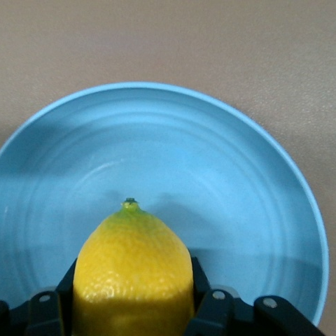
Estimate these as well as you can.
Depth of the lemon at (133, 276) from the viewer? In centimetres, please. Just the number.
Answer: 10.8
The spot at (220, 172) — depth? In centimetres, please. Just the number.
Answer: 15.5
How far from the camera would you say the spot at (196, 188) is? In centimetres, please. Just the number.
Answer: 15.9
